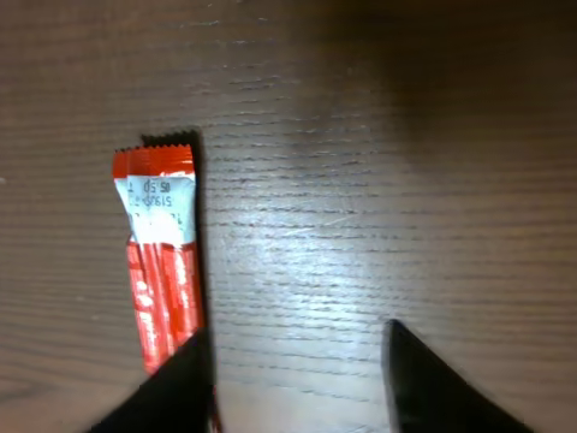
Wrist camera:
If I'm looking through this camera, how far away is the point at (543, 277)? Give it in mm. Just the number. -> 137
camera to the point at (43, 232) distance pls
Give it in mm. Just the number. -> 160
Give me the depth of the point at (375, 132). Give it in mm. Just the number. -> 126
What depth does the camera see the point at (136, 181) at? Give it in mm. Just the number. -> 139
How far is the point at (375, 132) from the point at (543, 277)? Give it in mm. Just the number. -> 80
